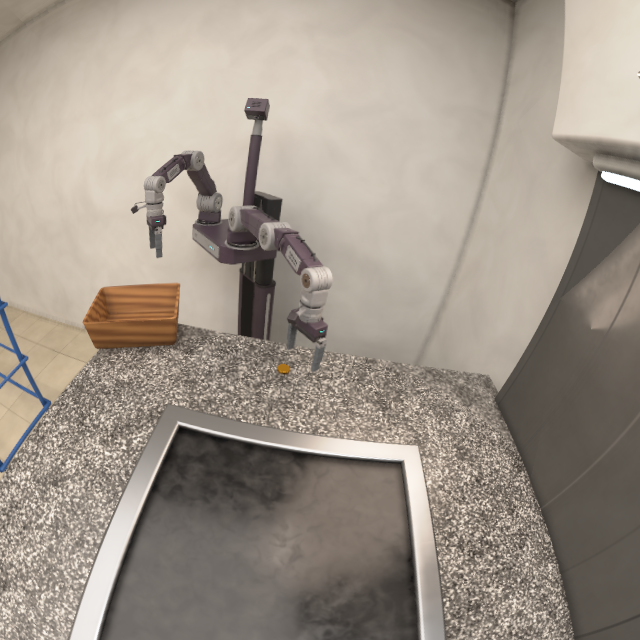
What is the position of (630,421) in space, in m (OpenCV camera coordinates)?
(0.711, 0.232, 0.370)

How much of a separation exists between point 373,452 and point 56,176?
2.68 m

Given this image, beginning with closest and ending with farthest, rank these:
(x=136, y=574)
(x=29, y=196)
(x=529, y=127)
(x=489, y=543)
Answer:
1. (x=136, y=574)
2. (x=489, y=543)
3. (x=529, y=127)
4. (x=29, y=196)

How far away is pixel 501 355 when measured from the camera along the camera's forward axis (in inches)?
44.25

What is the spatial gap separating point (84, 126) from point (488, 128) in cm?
259.0

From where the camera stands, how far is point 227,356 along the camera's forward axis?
945 mm

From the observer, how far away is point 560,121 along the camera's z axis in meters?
0.54

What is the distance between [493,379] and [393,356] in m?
0.96

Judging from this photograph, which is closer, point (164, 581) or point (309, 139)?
point (164, 581)

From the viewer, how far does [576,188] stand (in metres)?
0.70

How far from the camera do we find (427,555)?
1.427 ft

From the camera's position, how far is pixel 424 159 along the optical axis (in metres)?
1.38

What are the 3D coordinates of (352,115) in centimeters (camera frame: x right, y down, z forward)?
(17.1, -107.7, 128.2)

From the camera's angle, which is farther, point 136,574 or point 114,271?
point 114,271

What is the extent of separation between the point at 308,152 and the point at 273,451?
4.699 ft

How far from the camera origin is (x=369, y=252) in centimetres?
168.7

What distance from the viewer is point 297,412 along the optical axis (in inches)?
31.53

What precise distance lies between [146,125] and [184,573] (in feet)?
6.76

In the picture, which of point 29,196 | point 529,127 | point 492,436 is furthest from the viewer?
point 29,196

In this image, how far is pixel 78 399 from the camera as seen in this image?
0.64m

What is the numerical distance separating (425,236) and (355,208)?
446 mm

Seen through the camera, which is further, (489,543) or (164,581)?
(489,543)

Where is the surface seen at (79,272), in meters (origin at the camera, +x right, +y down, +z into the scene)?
(-1.984, -0.392, 1.834)
